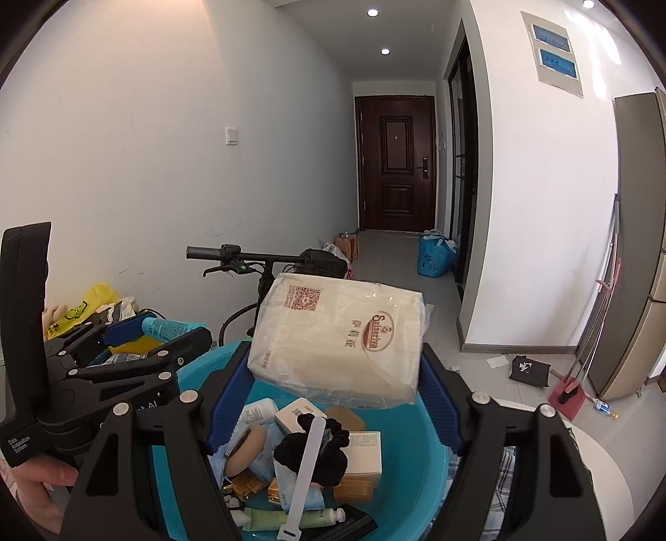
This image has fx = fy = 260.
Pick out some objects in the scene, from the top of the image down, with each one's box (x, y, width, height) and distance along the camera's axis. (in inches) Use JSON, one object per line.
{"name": "blue trash bin", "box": [417, 235, 40, 43], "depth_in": 93.5}
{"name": "black bicycle", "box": [186, 244, 161, 102], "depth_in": 26.1}
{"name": "white cardboard box", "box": [275, 397, 51, 38], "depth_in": 11.7}
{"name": "black scrunchie", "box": [273, 413, 76, 74], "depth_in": 7.4}
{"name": "white cardboard box", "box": [342, 431, 40, 57], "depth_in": 9.0}

